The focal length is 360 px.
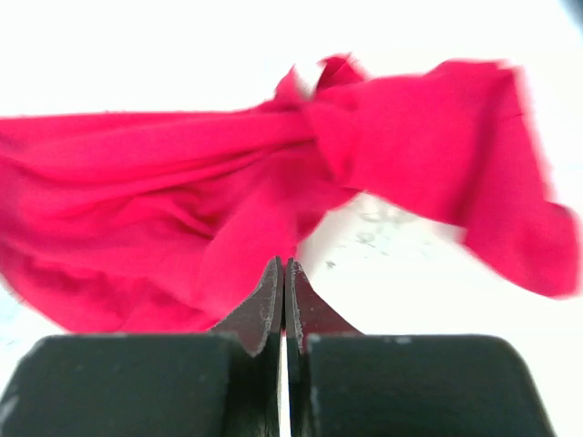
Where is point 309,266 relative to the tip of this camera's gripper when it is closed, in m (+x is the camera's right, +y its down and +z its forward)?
(0.019, 0.020, 0.159)

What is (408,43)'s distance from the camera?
1.039 ft

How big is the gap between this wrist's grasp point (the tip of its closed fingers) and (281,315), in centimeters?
5.6

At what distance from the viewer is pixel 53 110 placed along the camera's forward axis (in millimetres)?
352

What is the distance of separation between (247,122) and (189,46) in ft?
0.364

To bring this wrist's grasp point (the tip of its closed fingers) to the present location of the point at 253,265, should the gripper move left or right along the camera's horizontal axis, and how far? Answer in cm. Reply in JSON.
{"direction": "left", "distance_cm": 2.9}

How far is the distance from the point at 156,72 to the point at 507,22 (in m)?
0.324

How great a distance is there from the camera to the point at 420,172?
285 mm

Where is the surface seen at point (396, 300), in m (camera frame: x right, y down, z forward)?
(0.089, 0.068, 0.296)

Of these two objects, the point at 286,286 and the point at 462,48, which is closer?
the point at 286,286

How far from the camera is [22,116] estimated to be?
35.5 centimetres

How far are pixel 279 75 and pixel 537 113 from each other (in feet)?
0.741

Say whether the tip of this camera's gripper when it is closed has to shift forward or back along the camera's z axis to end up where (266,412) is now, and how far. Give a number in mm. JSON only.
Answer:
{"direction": "back", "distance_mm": 87}

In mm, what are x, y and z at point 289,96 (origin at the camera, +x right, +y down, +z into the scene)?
(-1, -103, 300)

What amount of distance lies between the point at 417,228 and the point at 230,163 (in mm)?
172

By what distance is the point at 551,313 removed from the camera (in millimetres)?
281

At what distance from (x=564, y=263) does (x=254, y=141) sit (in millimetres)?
261

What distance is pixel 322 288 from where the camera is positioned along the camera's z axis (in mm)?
305

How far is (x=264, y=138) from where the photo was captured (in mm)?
306

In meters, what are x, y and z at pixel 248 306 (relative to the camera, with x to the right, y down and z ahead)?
(-0.011, 0.023, 0.096)

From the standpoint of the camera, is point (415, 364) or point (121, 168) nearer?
point (415, 364)

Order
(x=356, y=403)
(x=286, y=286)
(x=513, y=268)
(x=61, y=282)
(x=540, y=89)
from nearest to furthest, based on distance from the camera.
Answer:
(x=356, y=403) < (x=286, y=286) < (x=513, y=268) < (x=540, y=89) < (x=61, y=282)

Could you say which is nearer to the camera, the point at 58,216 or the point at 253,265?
the point at 253,265

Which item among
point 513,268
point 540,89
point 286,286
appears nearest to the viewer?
point 286,286

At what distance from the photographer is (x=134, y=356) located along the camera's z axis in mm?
33

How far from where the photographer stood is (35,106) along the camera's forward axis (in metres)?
0.355

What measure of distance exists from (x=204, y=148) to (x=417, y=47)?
0.688 ft
